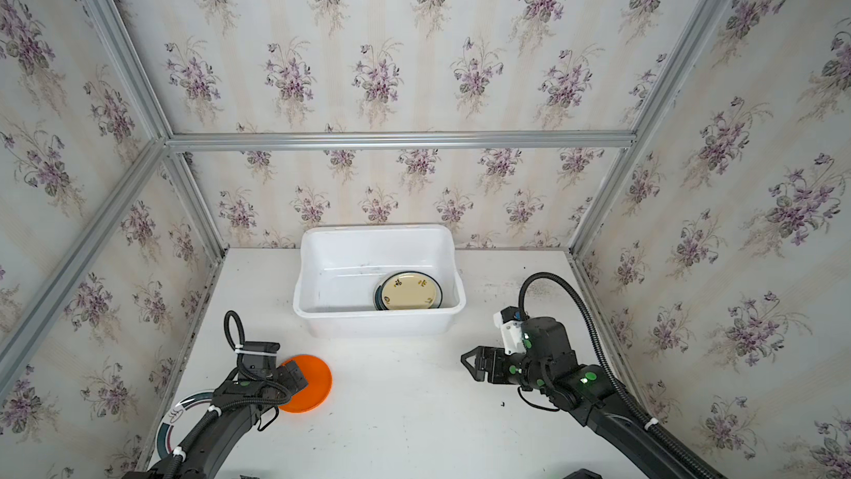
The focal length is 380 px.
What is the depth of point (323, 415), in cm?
88.8
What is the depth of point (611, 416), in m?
0.514
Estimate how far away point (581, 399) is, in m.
0.540
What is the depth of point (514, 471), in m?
0.820
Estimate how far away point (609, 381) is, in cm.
53.3
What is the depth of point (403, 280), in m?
1.099
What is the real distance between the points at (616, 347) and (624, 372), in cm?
9.1
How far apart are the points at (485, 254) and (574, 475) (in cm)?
74.8
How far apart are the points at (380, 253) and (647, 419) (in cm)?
80.8
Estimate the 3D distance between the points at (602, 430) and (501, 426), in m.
0.377
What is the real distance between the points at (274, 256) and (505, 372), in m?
0.851
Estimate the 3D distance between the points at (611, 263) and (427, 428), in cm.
73.7
